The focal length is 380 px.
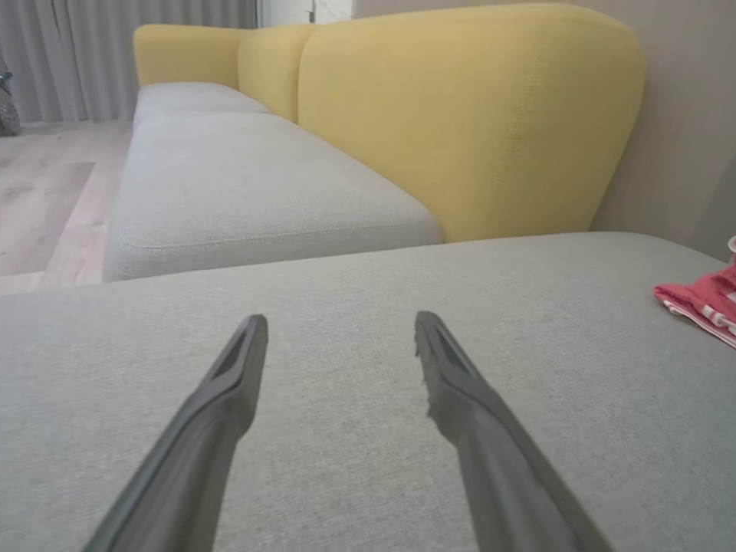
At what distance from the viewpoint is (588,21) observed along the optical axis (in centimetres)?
59.3

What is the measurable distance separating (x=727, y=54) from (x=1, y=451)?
985 millimetres

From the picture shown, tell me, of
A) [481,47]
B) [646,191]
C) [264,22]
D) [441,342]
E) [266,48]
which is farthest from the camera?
[264,22]

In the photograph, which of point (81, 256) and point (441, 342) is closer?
point (441, 342)

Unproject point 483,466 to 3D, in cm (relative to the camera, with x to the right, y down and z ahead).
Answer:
(2.0, 3.4, 6.6)

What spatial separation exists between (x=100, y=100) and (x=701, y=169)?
12.184ft

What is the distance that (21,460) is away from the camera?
0.178 meters

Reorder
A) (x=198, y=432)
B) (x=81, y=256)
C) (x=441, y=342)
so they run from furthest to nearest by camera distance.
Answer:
(x=81, y=256) > (x=441, y=342) > (x=198, y=432)

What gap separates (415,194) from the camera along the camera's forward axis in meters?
0.829

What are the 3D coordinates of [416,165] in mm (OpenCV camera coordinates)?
(103, -235, 820)

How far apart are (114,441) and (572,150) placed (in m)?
0.743

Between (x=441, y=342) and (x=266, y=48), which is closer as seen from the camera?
(x=441, y=342)

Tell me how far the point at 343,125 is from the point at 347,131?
31mm

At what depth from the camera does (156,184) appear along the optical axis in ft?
2.093

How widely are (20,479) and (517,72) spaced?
2.387 ft

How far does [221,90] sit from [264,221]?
1912mm

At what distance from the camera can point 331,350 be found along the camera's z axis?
10.92 inches

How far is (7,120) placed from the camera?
2228 mm

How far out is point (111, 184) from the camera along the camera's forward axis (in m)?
1.619

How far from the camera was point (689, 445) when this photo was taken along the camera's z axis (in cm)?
24.3

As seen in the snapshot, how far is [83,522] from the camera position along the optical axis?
15.8 cm

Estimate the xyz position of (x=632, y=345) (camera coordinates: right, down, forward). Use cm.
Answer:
(22.1, 5.9, 32.3)

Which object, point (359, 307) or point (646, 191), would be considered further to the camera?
point (646, 191)
